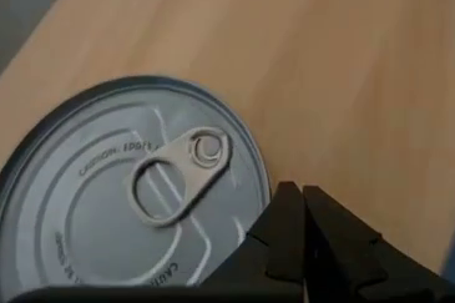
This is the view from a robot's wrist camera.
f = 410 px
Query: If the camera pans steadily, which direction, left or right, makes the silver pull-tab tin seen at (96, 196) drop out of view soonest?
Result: right
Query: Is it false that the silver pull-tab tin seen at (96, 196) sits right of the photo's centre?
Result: yes
